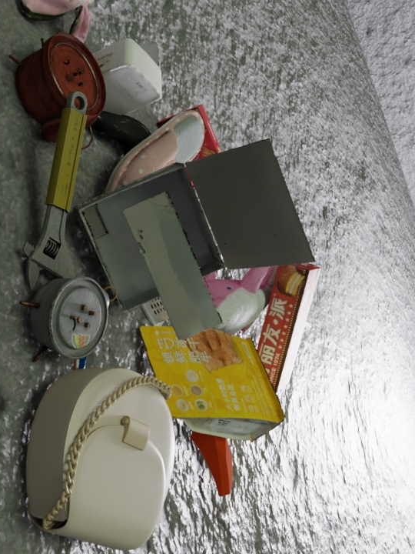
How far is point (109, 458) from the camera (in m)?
0.824
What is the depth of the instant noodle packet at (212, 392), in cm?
108.9
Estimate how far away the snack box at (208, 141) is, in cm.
125.1
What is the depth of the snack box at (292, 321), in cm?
131.3
